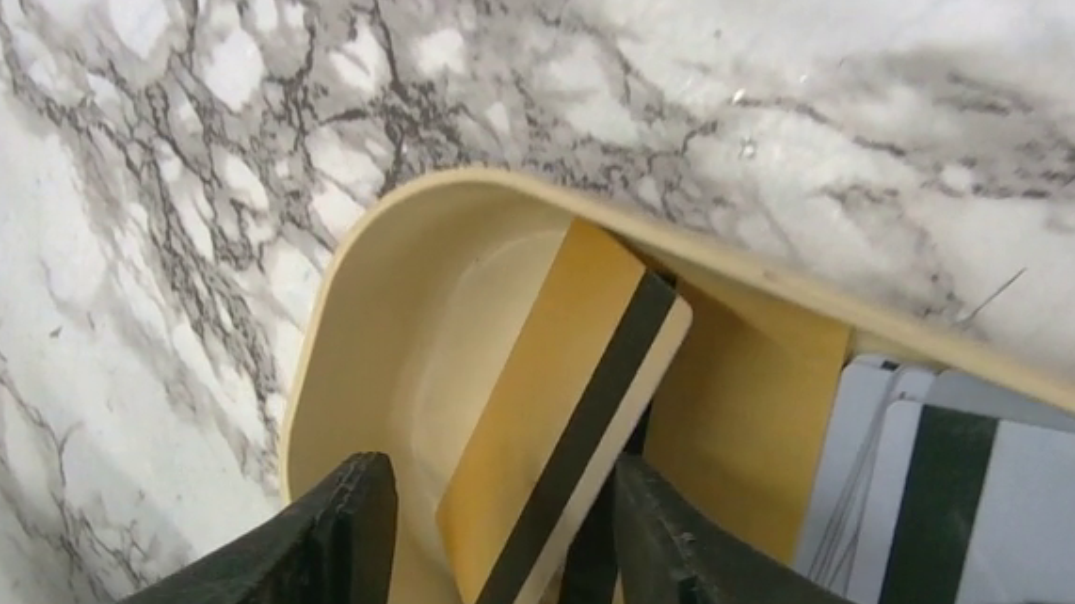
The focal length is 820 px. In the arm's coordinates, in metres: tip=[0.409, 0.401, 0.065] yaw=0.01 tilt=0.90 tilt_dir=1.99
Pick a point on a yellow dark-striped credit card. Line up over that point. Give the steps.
Yellow dark-striped credit card: at (605, 324)
Where the gripper would land: (538, 455)
Gap right in the image ≈ 0.014 m
Gap up in the image ≈ 0.027 m
Image right, in the arm's axes = (cos(yaw), sin(yaw)) = (cos(0.01), sin(0.01)) = (1.000, 0.010)
Image up, in the arm's axes = (-sin(yaw), cos(yaw)) = (-0.010, 1.000)
Move = gap right × image right + gap up × image up = 0.014 × (1.000, 0.010) + 0.027 × (-0.010, 1.000) = (0.014, 0.027) m
Goal = tip + move = (0.409, 0.401) + (0.014, 0.027) = (0.423, 0.428) m
Length of the move = √(0.014² + 0.027²) = 0.030 m
Already lined up (within 0.02 m)? 0.030 ≥ 0.02, so no
